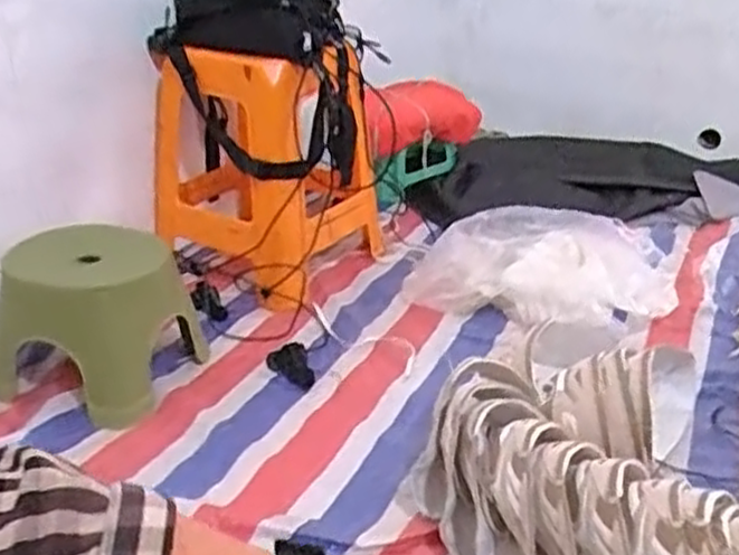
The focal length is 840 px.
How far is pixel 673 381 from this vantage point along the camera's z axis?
138.1 centimetres

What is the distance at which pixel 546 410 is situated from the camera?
1.204 meters

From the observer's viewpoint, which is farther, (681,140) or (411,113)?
(681,140)

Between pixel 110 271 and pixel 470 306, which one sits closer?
pixel 110 271

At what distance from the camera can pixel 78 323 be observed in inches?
58.89

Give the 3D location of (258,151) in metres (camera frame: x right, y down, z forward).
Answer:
(-0.242, -0.275, 1.849)

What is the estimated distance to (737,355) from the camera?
155.7 cm

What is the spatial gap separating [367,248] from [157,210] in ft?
1.653

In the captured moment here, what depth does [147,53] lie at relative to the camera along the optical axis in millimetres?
1912

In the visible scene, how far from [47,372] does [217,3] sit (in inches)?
30.68

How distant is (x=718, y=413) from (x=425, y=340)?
582 mm

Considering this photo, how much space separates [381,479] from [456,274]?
0.590 meters

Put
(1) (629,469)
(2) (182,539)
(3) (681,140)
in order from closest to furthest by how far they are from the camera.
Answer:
1. (2) (182,539)
2. (1) (629,469)
3. (3) (681,140)

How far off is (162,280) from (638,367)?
809 millimetres

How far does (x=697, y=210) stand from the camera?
7.160 ft

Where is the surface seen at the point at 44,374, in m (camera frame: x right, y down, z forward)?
(-0.595, 0.177, 1.567)

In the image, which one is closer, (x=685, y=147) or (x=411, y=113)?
(x=411, y=113)

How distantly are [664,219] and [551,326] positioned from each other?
907 mm

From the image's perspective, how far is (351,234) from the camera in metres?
1.993

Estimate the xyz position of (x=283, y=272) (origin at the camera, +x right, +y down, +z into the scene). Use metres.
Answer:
(-0.180, -0.011, 1.766)

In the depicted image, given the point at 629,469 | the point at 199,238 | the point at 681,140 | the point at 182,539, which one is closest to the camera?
the point at 182,539

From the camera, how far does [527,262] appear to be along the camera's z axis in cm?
165.6

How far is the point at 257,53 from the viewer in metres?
1.771
